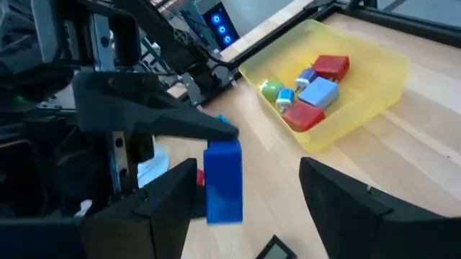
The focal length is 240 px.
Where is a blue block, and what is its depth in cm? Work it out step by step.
Pixel: (320, 93)
Endpoints: (309, 103), (333, 82)
Size in pixels = √((333 − 309)² + (103 − 82)²) = 32 px
Real size ≈ 5.7 cm
Distance from the camera = focal length × real size / size in pixels = 240 × 5.7 / 32 = 42.8 cm
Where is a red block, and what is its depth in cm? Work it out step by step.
Pixel: (303, 115)
Endpoints: (291, 128), (313, 106)
Size in pixels = √((313 − 291)² + (128 − 106)²) = 31 px
Real size ≈ 5.1 cm
Distance from the camera = focal length × real size / size in pixels = 240 × 5.1 / 31 = 39.5 cm
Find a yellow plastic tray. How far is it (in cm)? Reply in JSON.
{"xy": [281, 68], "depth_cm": 54.1}
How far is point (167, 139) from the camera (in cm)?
59.1
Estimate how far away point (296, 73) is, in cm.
50.8
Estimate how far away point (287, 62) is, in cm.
54.0
